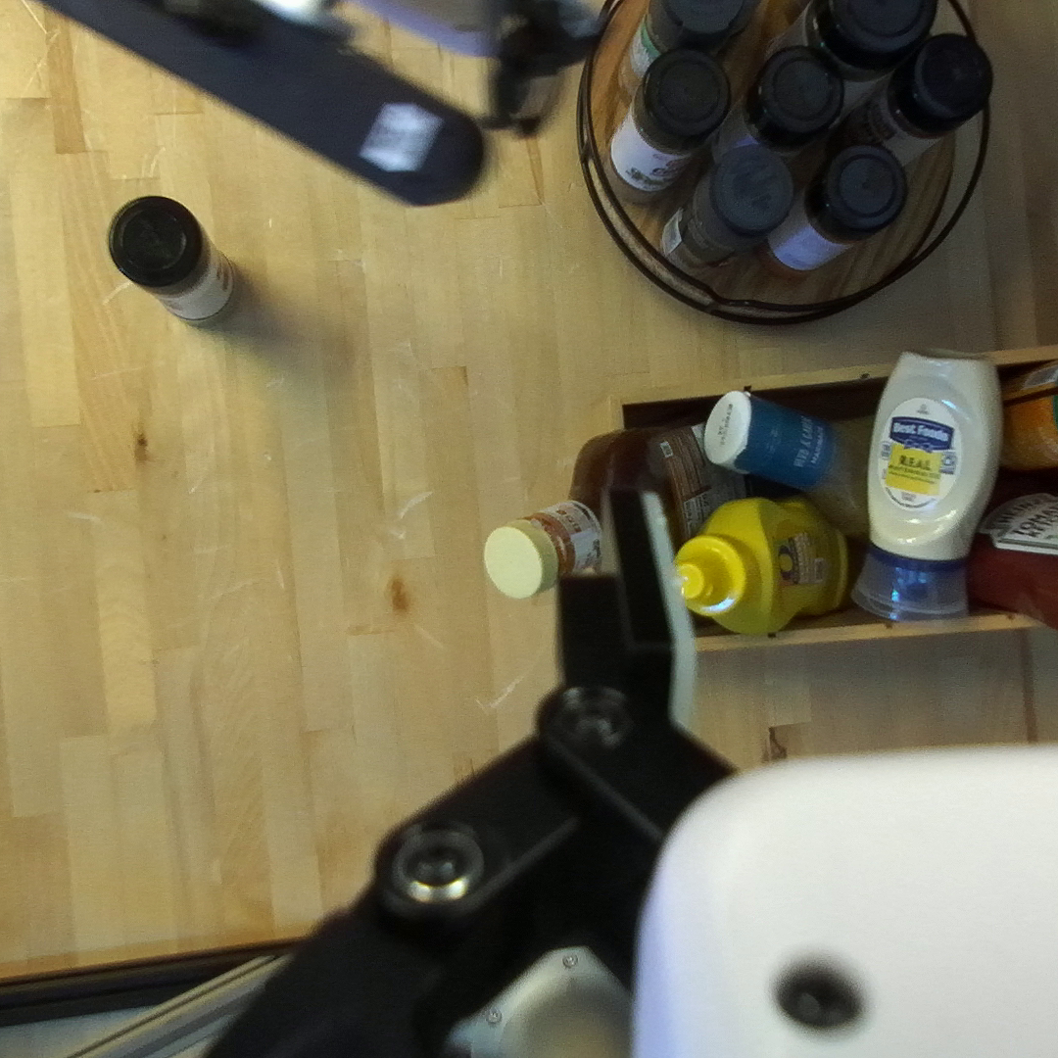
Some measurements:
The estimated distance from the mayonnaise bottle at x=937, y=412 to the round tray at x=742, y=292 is 154mm.
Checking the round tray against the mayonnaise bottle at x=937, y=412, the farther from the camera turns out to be the round tray.
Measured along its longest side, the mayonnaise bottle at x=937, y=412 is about 138mm.
